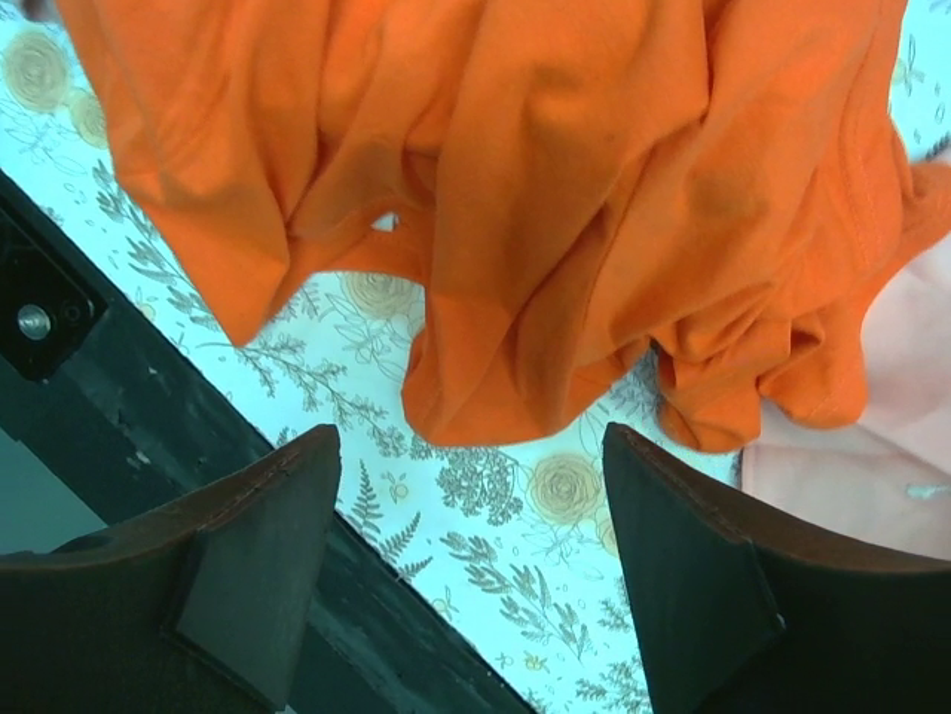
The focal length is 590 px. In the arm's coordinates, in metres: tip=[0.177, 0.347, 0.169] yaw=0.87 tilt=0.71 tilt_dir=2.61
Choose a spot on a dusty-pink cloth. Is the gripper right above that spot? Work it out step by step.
Dusty-pink cloth: at (870, 482)
Spot straight below the gripper: (512, 362)
Error right in the image ≈ 0.159 m
Error up in the image ≈ -0.053 m
Image right, in the arm's axes = (cos(yaw), sin(yaw)) = (cos(0.87), sin(0.87)) = (0.645, 0.764)
Image up, in the arm's axes = (-sin(yaw), cos(yaw)) = (-0.764, 0.645)
Move = error right · image right + error up · image up = 0.159 · (0.645, 0.764) + (-0.053) · (-0.764, 0.645) = (0.143, 0.087) m
Target = tip + move = (0.177, 0.347) + (0.143, 0.087) = (0.320, 0.434) m
Distance to move = √(0.143² + 0.087²) = 0.167 m
Lined up (within 0.02 m)? 0.167 ≥ 0.02, so no
